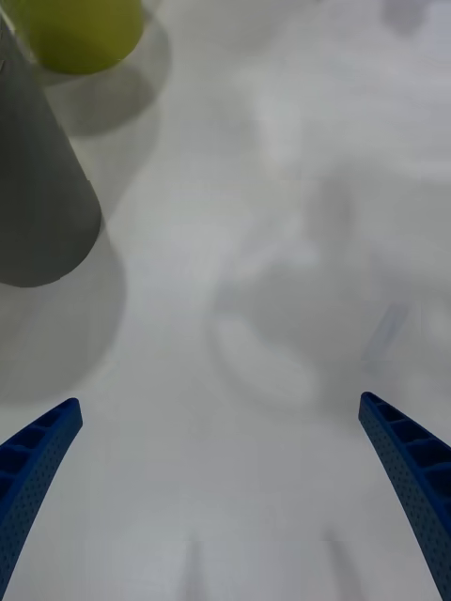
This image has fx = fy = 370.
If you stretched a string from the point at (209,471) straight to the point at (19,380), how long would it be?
around 8.6 in
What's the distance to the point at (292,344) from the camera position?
around 15.1 in
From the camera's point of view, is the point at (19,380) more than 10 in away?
yes
